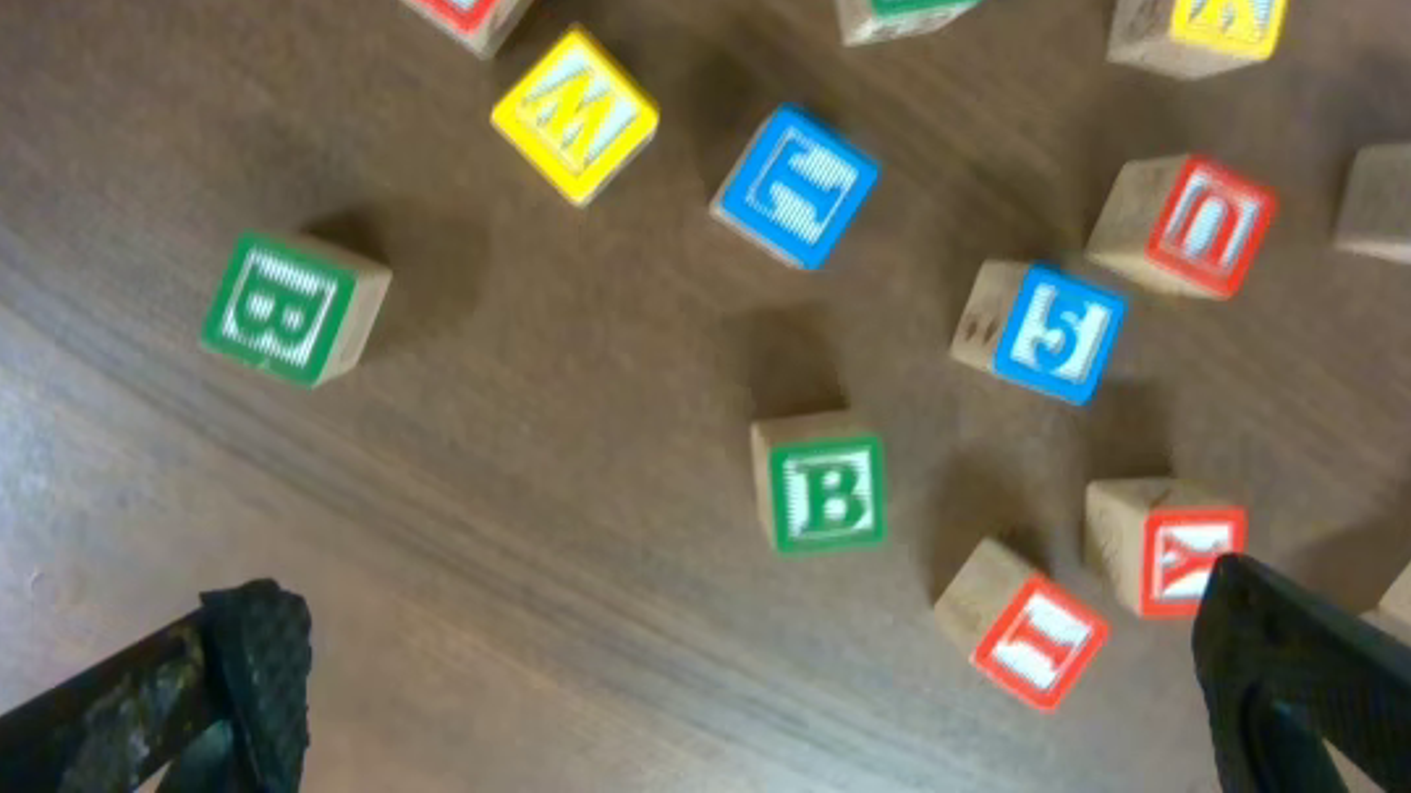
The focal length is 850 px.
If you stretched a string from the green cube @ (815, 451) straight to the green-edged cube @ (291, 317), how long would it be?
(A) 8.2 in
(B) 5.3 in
(B) 5.3 in
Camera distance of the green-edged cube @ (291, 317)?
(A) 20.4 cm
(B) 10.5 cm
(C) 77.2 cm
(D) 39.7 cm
(A) 20.4 cm
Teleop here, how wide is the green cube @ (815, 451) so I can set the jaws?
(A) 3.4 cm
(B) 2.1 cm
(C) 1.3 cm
(A) 3.4 cm
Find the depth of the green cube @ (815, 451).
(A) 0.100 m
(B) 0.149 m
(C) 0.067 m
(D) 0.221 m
(D) 0.221 m
